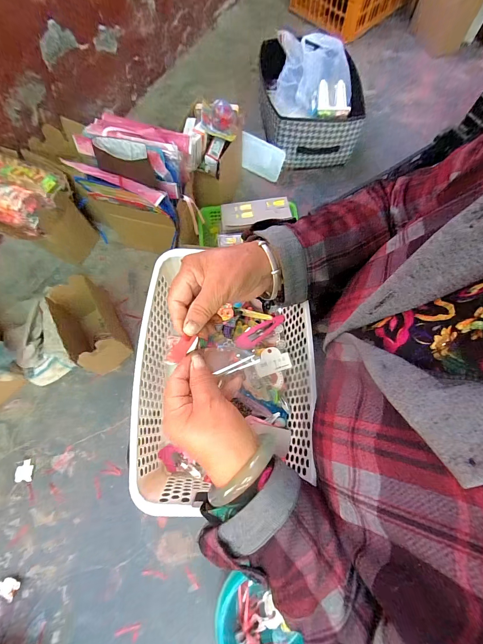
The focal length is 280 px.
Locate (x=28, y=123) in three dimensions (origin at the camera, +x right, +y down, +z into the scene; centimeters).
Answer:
(-66.4, -61.6, 94.6)

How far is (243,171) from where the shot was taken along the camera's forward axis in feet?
3.510

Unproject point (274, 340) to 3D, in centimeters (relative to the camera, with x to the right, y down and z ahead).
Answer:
(5.0, 2.8, 40.9)

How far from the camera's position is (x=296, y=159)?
1.048 m

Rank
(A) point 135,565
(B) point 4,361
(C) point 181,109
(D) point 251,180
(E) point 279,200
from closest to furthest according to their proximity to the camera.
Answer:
1. (A) point 135,565
2. (B) point 4,361
3. (E) point 279,200
4. (D) point 251,180
5. (C) point 181,109

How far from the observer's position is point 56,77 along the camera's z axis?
0.969 m

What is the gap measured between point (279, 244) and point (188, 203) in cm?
61.8

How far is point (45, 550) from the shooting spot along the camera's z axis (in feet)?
2.196

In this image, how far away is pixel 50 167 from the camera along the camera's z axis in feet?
2.753

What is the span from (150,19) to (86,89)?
0.405 meters

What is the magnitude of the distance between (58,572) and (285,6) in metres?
2.753

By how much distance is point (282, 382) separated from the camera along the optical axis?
386mm

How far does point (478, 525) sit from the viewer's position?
0.444ft

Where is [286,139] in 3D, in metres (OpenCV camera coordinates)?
(0.162, -0.628, 0.996)

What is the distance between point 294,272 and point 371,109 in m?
1.417

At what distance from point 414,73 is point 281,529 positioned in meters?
1.886

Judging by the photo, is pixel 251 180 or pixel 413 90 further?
pixel 413 90

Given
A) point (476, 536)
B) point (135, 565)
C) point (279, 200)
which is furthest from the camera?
point (279, 200)

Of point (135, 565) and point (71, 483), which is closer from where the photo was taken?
point (135, 565)

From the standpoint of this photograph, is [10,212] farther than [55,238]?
No

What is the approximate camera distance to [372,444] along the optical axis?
192 millimetres

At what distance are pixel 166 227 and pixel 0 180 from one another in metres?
0.426

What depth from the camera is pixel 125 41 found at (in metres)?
1.120
